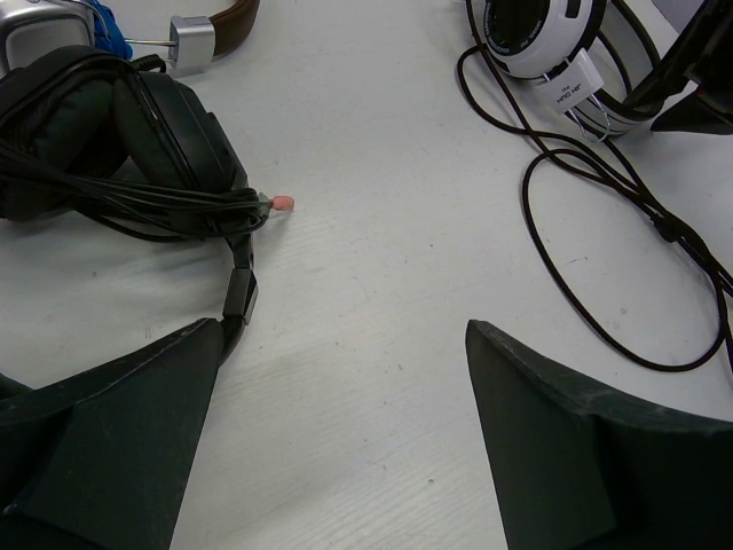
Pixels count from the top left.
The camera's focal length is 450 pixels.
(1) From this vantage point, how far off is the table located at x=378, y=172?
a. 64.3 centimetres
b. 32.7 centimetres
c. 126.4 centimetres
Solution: b
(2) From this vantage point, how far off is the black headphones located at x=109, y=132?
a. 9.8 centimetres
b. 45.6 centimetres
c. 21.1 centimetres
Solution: c
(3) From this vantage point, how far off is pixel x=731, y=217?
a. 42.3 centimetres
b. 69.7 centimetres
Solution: a
